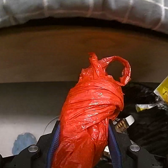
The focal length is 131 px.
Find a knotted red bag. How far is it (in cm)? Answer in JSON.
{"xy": [86, 124], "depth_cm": 9.6}
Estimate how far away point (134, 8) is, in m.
0.121
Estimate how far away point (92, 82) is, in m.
0.117
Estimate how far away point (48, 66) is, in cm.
25.9
